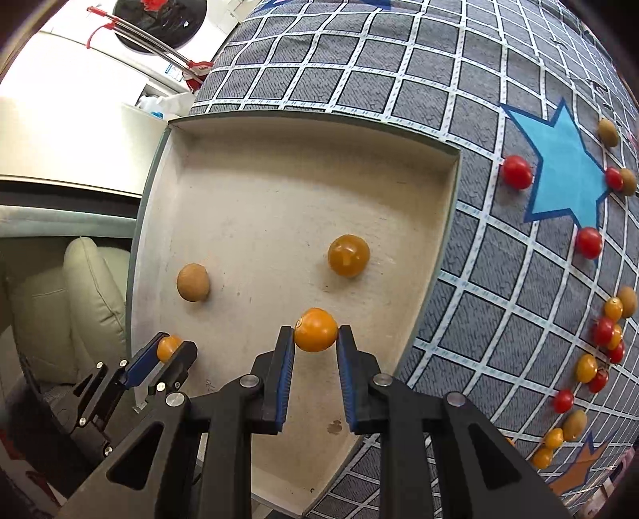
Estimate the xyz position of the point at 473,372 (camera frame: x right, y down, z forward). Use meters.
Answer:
(0.102, 0.064, 0.124)

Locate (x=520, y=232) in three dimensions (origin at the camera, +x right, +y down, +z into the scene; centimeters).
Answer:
(12.9, -2.5, 11.1)

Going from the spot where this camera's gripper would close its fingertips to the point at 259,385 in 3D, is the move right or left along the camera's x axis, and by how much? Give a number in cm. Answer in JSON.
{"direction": "left", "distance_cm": 1.9}

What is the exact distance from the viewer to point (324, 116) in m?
0.113

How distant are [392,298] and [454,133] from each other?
4.49 inches

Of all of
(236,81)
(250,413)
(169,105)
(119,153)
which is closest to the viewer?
(250,413)

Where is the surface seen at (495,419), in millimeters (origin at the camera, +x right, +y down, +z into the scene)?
(132, 107, 117)

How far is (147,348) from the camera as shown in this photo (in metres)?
0.155

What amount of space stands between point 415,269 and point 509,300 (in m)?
0.067

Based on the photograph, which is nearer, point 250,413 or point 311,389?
point 250,413

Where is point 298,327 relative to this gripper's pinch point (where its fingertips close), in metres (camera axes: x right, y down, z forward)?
(-0.008, -0.009, -0.012)

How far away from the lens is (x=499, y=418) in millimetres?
115

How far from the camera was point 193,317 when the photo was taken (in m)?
0.183

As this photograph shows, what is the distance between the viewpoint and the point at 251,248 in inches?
6.41

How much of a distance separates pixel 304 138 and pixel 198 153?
0.331ft

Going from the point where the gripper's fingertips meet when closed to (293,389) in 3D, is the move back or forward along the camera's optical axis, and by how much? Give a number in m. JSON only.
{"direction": "forward", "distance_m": 0.030}

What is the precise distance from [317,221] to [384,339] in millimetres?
83

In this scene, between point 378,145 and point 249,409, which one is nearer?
point 249,409

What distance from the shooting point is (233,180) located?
0.166 meters

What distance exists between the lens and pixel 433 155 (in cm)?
10.6

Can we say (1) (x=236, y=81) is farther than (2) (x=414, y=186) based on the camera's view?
Yes

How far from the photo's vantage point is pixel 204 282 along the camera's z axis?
0.159 m

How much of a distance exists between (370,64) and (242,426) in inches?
8.74

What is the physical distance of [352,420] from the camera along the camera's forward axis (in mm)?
63

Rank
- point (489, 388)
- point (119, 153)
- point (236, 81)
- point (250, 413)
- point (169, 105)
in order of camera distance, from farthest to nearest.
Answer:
point (169, 105)
point (119, 153)
point (236, 81)
point (489, 388)
point (250, 413)

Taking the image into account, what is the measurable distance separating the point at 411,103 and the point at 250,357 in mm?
212

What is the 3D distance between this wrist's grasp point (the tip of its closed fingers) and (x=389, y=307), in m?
0.047
